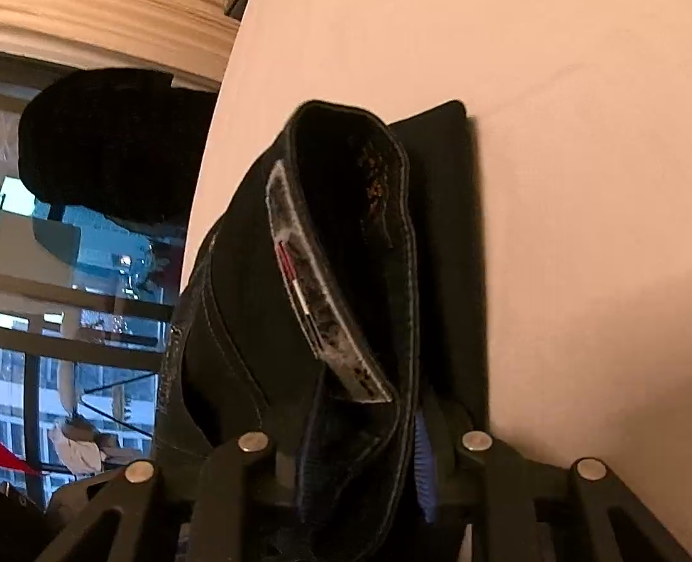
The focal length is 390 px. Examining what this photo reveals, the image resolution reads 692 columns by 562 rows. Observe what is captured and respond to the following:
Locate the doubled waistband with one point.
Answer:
(352,222)

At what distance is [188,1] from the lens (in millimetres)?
1475

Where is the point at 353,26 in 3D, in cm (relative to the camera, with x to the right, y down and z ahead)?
(0.3, -17.7, 22.9)

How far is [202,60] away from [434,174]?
1870mm

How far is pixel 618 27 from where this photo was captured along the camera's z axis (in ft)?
0.258

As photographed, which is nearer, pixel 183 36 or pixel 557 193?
pixel 557 193

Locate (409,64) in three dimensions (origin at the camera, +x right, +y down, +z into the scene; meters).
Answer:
(0.030, -0.104, 0.164)

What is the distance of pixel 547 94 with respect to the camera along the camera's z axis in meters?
0.101

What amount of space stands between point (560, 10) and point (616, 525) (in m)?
0.154

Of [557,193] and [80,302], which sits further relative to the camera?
[80,302]

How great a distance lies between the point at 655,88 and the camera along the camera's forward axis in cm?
7.0

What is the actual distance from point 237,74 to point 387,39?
45.0 cm

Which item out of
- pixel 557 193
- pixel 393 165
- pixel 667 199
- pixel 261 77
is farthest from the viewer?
pixel 261 77

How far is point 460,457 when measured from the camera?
0.247 ft

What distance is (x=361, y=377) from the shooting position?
105 mm

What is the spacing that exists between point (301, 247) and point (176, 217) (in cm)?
121.9

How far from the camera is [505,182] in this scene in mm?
113

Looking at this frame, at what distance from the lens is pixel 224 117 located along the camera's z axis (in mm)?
524
